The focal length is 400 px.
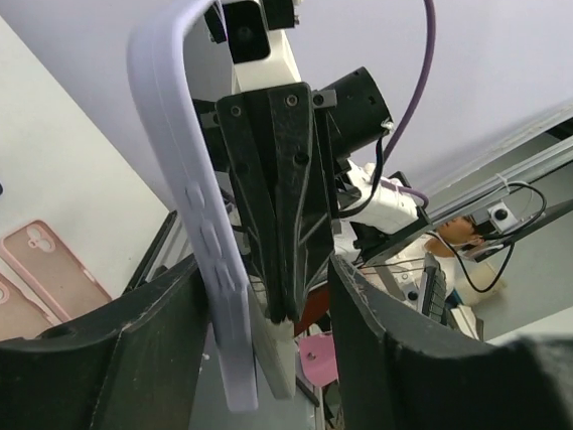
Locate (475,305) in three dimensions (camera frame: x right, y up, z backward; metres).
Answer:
(1.299, -0.622, -2.712)

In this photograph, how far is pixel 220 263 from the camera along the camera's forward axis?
0.382 ft

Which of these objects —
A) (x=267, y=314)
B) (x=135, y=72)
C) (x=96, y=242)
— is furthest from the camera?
(x=96, y=242)

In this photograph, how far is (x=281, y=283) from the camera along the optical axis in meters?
0.179

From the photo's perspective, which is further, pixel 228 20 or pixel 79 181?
pixel 79 181

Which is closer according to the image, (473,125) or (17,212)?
(17,212)

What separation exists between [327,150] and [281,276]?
0.319ft

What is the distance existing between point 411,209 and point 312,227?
333mm

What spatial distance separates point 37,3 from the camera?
66.3 cm

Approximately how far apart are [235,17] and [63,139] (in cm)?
52.9

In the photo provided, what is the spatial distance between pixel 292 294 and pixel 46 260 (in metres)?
0.419

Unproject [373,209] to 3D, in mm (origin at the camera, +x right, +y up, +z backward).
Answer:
(106, 6, -486)

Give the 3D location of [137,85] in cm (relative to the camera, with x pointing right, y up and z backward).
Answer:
(-3.4, 3.0, -9.0)

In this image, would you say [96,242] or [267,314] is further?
[96,242]

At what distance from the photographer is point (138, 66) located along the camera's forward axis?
9.0 cm

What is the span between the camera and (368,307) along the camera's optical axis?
0.300ft

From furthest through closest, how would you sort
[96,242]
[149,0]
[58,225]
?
[149,0] > [96,242] > [58,225]

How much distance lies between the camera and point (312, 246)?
9.10 inches

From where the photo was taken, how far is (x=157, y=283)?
0.350 ft

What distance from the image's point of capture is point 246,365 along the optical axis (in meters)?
0.138

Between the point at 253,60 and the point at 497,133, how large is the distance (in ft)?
2.575

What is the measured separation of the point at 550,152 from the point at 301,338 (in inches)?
27.84

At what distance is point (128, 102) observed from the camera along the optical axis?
2.444 ft
